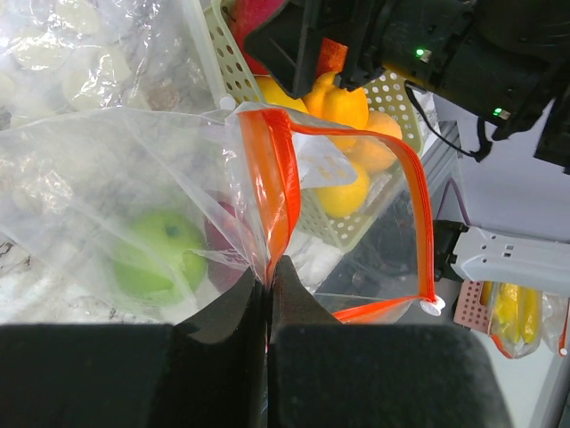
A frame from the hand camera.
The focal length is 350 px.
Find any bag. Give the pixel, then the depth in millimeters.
(107, 169), 282 millimetres

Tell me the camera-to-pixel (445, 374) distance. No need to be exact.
30 millimetres

